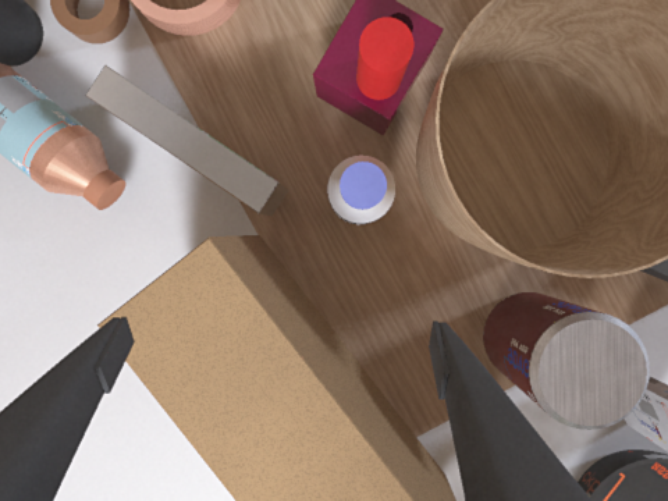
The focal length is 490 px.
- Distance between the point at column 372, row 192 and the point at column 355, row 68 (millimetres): 98
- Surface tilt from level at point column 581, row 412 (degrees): 0
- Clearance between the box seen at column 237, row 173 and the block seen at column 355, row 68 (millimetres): 77
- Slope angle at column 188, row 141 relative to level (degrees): 0
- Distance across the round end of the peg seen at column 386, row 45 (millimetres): 32
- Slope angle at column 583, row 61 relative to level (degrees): 85
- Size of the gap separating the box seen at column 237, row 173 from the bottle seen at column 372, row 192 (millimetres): 34
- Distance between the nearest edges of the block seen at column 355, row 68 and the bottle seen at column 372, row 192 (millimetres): 30
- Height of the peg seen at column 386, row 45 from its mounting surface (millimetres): 60
